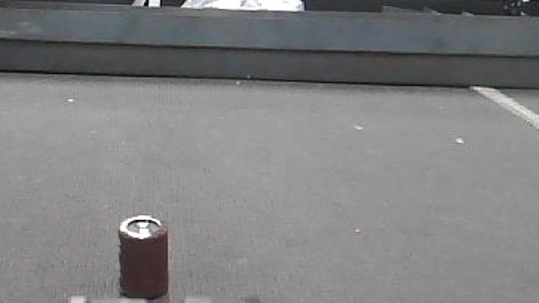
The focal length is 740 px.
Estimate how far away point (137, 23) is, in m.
0.894
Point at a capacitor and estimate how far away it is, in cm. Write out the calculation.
Position in the image: (143, 254)
Opposite edges: (119, 257), (168, 257)
Apparent size = 168 - 119 = 49 px
Real size: about 2.9 cm
Distance = focal length * real size / apparent size = 740 * 2.9 / 49 = 43.8 cm
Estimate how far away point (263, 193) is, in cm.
58.9
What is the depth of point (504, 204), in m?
0.583
